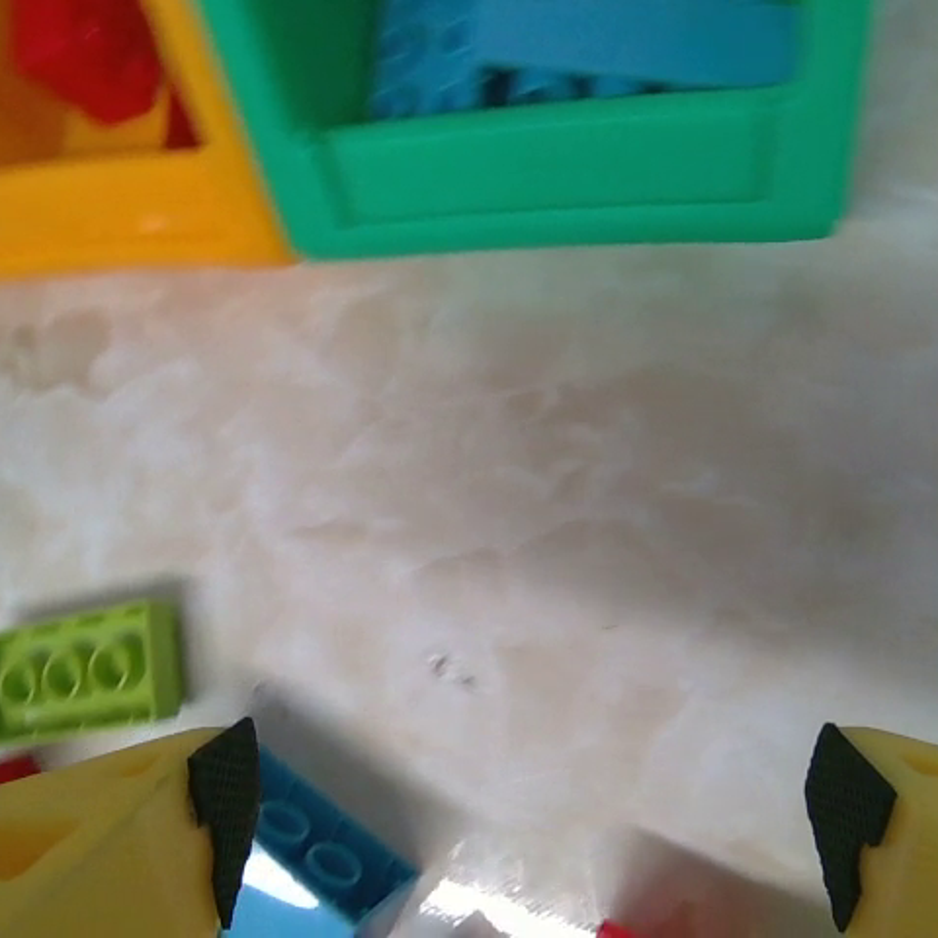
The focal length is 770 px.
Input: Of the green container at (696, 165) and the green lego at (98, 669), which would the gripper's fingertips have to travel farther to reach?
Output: The green lego
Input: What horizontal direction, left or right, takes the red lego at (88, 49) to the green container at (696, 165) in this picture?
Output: Right
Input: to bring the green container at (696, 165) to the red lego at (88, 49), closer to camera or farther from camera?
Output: Farther
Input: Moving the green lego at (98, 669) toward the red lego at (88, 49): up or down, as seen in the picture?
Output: Up
